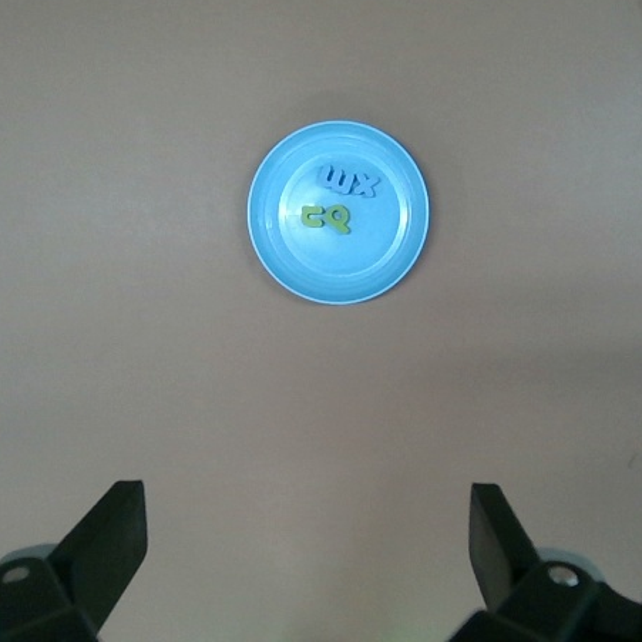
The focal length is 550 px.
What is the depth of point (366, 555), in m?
0.678
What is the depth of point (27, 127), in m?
0.627
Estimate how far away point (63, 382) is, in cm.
66.3
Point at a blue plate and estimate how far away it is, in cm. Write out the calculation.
Pixel: (339, 201)
Edges: (338, 121), (338, 303)
Size in pixels = 303 - 121 = 182 px
True size ≈ 19.9 cm
Depth = focal length · true size / size in pixels = 550 · 19.9 / 182 = 60.1 cm
